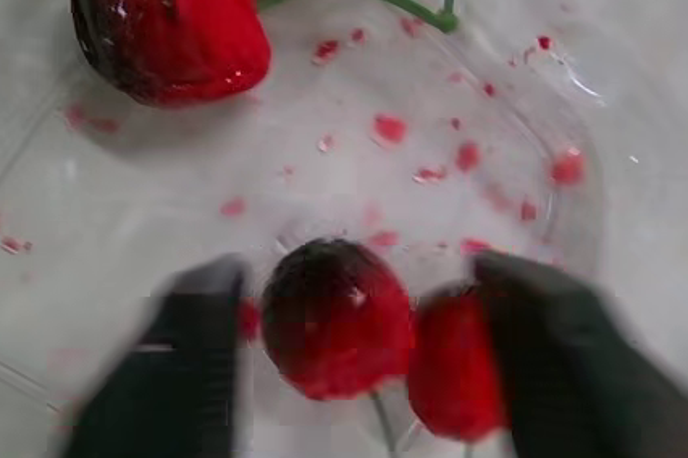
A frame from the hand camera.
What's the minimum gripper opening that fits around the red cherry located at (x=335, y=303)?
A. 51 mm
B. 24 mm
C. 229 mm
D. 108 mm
B
